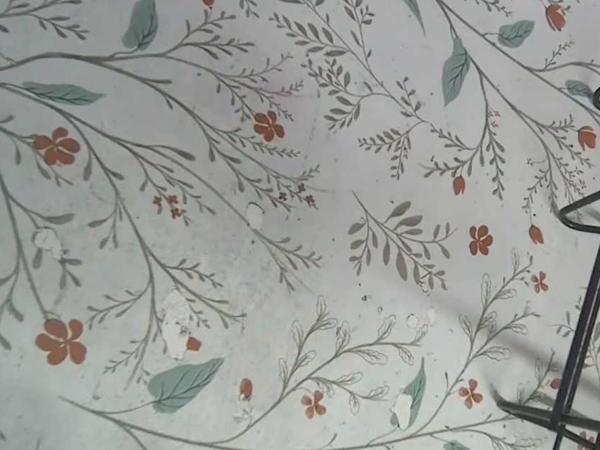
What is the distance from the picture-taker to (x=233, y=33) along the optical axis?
0.250 meters

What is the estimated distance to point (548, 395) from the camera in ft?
0.825

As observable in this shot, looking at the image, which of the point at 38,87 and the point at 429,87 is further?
the point at 429,87

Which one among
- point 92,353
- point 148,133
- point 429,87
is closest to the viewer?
point 92,353

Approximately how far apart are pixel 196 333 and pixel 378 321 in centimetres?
8.7

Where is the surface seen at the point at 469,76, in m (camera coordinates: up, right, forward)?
(0.080, 0.099, 0.277)

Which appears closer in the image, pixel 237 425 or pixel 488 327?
pixel 237 425

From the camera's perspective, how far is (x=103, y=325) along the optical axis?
21.3cm

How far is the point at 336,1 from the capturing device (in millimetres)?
266

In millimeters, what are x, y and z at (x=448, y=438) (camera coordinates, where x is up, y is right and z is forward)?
(-105, 78, 235)

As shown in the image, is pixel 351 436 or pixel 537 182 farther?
pixel 537 182

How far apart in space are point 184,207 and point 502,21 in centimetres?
21.4

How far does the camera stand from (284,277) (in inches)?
9.17

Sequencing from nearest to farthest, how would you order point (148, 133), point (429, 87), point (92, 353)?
point (92, 353) → point (148, 133) → point (429, 87)

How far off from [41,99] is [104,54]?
0.032 meters

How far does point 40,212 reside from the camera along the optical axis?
21.7 centimetres

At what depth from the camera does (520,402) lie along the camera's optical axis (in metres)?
0.247

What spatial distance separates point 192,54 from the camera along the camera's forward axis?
0.244 m

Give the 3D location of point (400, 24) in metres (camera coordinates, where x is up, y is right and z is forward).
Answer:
(0.103, 0.057, 0.273)

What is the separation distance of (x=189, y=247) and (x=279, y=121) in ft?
0.239

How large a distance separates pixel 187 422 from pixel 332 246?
10.0 cm

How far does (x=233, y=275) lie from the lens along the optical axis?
0.748ft

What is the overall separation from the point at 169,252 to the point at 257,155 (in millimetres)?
59
